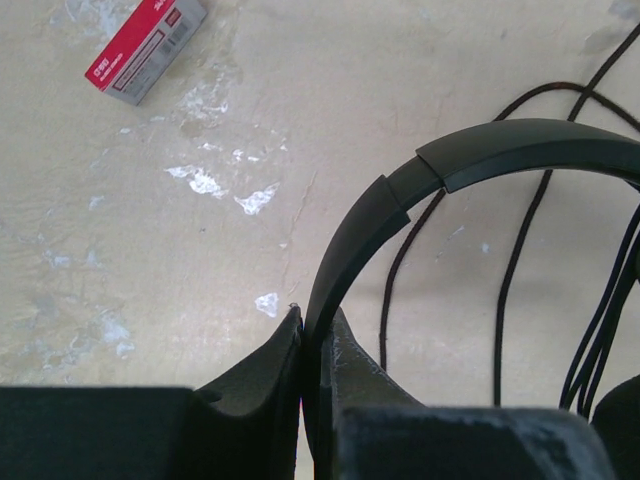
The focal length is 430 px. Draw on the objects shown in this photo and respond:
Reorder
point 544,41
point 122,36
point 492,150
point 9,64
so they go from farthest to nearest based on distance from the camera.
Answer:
point 9,64 → point 544,41 → point 122,36 → point 492,150

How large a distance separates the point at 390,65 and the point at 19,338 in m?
0.32

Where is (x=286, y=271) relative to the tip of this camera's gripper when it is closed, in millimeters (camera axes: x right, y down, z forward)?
(-23, -5, 146)

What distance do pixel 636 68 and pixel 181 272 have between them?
1.080ft

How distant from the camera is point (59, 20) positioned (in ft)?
0.93

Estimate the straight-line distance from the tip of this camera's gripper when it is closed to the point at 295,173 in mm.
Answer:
155

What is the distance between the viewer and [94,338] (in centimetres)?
30.7

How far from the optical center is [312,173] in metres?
0.28

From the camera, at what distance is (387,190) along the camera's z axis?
105 mm

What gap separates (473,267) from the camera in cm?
28.7

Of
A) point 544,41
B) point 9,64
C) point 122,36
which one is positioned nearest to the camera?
point 122,36

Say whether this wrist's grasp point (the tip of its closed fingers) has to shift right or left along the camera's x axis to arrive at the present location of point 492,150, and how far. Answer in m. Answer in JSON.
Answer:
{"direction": "right", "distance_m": 0.038}

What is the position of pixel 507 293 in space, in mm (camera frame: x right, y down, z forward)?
(128, 37, 286)

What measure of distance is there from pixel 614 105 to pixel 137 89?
0.999 feet

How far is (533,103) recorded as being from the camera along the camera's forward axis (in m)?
0.27

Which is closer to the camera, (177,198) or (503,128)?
(503,128)

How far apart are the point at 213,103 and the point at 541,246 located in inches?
9.36

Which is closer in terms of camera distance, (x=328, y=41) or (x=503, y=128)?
(x=503, y=128)

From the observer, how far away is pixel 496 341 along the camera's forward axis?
0.29m

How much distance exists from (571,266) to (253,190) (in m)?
0.22

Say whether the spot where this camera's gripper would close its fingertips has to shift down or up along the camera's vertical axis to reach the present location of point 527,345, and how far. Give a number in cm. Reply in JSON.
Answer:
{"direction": "down", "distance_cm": 4.7}

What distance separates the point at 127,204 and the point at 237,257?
0.266 ft

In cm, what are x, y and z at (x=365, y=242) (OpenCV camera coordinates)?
(1.1, 0.1, 10.1)

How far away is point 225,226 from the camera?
292 millimetres

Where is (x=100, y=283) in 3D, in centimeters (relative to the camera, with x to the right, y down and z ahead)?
(-15.0, 3.0, 30.2)

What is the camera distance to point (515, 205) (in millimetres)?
280
